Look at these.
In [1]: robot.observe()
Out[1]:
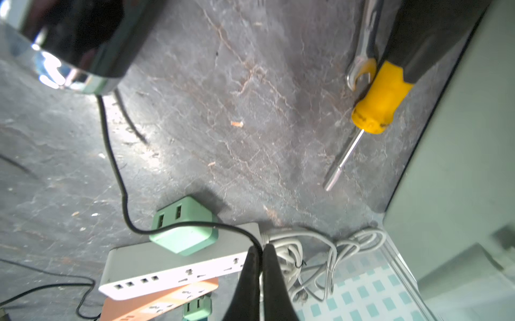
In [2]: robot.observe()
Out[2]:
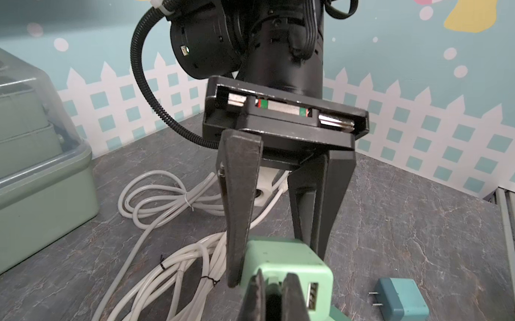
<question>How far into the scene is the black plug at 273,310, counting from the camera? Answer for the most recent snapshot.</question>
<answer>8.7 cm</answer>
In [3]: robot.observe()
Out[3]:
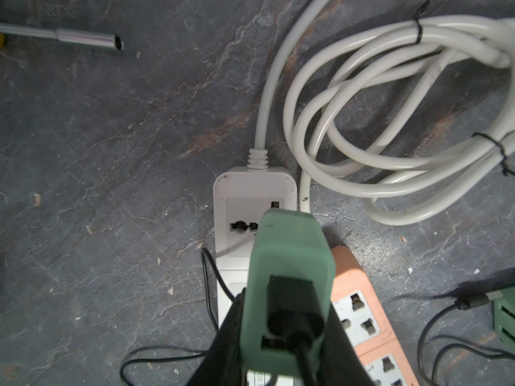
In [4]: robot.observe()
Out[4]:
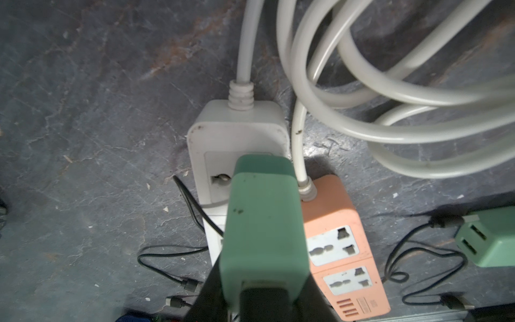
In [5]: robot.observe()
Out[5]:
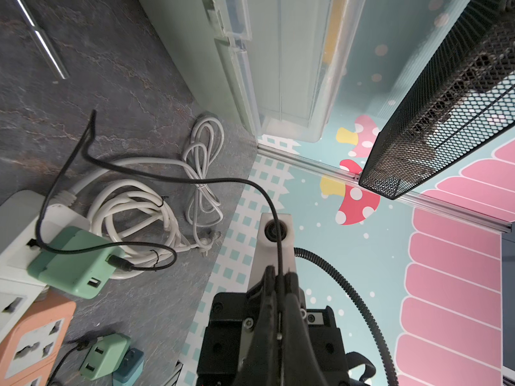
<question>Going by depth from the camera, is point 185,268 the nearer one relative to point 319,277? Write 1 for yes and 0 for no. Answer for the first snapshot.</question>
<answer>1</answer>
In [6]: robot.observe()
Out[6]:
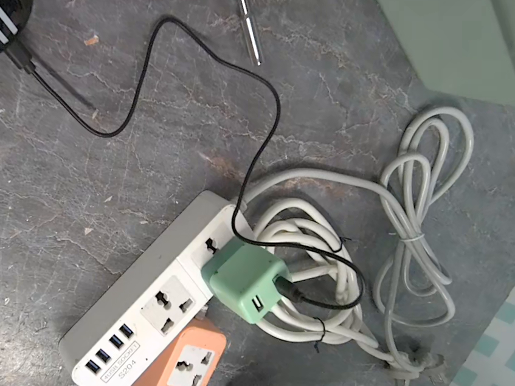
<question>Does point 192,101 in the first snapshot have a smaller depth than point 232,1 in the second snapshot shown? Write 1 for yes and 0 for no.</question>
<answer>1</answer>
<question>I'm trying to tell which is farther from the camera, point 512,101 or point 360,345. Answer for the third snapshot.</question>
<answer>point 360,345</answer>
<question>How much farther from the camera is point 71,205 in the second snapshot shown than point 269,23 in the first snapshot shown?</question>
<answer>26.7 cm</answer>
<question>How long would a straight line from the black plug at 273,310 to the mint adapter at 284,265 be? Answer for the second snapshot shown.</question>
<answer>1.8 cm</answer>
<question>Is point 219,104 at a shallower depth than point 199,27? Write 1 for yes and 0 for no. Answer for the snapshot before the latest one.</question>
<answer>0</answer>
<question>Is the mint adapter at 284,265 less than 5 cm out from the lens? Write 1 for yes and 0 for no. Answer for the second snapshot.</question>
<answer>0</answer>
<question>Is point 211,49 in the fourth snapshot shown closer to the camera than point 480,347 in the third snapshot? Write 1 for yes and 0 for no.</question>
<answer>1</answer>
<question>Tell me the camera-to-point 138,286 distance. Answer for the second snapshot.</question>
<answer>30.9 cm</answer>
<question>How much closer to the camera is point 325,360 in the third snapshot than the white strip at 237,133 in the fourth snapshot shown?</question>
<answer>2.4 cm</answer>
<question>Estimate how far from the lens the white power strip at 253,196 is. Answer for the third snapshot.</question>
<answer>12.6 cm</answer>
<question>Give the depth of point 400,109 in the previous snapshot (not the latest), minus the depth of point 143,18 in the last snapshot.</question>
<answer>11.9 cm</answer>
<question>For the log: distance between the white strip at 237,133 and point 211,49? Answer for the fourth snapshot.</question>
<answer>4.3 cm</answer>
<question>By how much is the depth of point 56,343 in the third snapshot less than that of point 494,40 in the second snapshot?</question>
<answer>20.1 cm</answer>
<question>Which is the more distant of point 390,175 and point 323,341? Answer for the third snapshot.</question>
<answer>point 390,175</answer>
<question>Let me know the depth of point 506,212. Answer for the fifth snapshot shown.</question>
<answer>63.9 cm</answer>
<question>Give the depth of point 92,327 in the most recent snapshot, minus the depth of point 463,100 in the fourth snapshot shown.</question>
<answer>18.0 cm</answer>
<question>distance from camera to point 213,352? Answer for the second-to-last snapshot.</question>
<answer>16.1 cm</answer>
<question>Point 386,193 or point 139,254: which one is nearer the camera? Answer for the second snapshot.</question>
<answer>point 139,254</answer>
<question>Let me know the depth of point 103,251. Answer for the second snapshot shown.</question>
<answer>36.1 cm</answer>
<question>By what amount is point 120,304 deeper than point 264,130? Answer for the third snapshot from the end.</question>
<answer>15.1 cm</answer>
